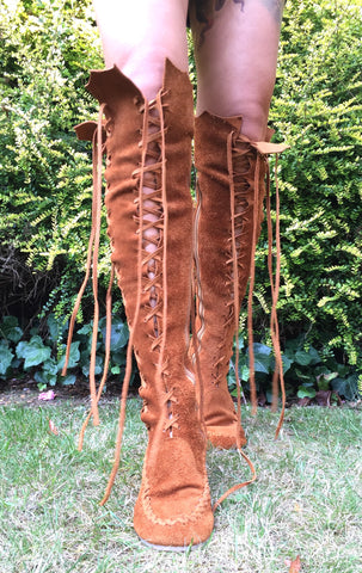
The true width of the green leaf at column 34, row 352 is 0.060m.
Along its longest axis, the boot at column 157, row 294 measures 0.509m.
